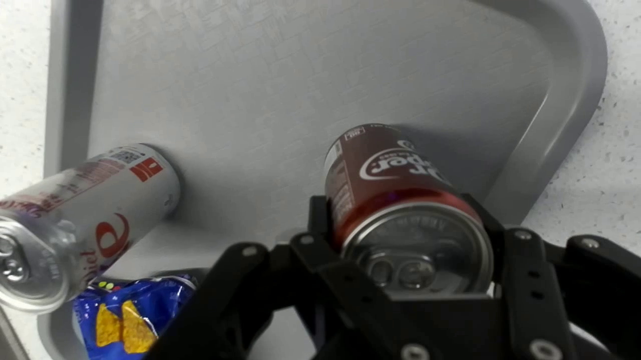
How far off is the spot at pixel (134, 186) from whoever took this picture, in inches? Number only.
8.4
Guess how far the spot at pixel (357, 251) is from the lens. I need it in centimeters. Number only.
12.9
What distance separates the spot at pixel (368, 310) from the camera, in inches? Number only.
3.2
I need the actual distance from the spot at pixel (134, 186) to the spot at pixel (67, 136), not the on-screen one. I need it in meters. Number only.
0.077
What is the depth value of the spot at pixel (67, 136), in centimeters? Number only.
24.5
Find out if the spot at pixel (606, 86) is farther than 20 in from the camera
nope
